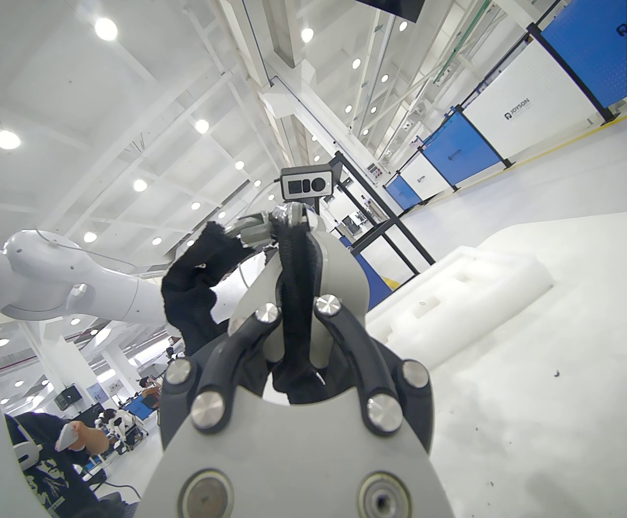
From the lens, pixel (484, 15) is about 3.96 m away.
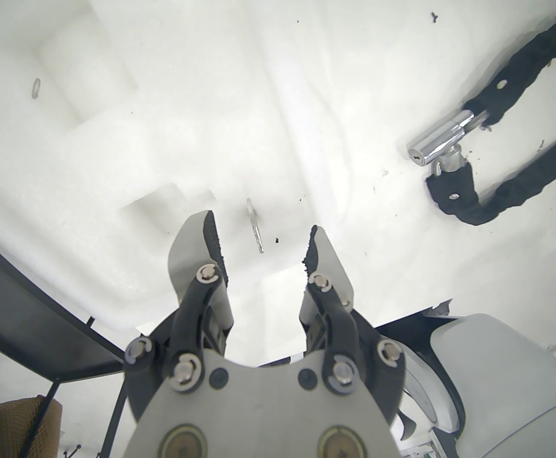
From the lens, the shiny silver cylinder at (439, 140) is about 0.15 m away.
